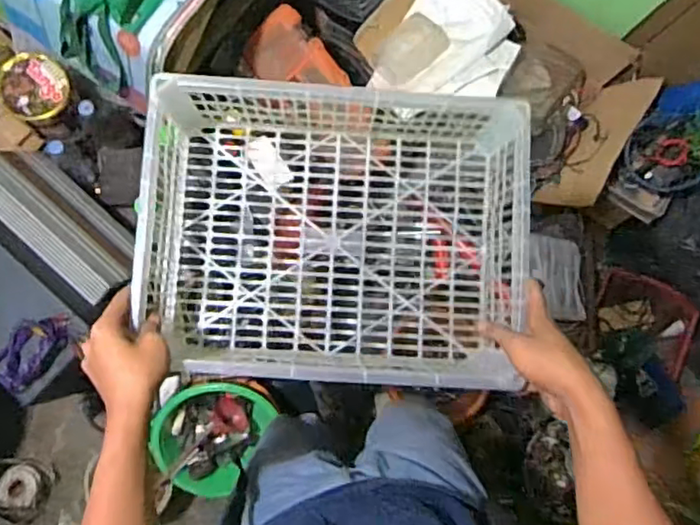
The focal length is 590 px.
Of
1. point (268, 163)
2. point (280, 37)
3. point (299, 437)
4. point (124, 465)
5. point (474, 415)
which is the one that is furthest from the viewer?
point (474, 415)

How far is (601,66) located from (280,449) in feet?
3.90

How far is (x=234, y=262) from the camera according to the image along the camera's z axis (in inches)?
29.28

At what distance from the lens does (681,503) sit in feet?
4.67

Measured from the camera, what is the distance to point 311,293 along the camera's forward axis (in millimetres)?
752

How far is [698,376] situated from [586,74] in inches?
31.42

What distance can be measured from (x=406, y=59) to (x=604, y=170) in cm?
51.6

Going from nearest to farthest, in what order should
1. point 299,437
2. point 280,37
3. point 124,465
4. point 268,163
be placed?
point 124,465
point 268,163
point 299,437
point 280,37

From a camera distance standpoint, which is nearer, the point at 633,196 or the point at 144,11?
the point at 144,11

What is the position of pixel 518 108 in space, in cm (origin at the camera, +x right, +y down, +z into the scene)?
(18.2, -16.7, 63.8)

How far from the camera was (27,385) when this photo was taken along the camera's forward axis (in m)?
1.06

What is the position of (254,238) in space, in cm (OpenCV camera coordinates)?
(-12.2, -3.2, 74.8)

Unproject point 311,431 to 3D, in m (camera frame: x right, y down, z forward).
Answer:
(-0.064, 0.277, 0.981)

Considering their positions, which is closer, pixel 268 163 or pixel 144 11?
pixel 268 163

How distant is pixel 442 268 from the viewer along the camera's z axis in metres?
0.76

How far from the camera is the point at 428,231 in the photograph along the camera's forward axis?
76.3 cm

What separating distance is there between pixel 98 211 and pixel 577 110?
1.19m

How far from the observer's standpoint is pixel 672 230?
1441 millimetres

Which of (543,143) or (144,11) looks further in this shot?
(543,143)

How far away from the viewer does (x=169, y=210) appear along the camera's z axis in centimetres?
70.8

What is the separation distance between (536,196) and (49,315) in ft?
3.66

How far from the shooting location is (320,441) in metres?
0.97

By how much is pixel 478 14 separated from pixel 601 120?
387mm
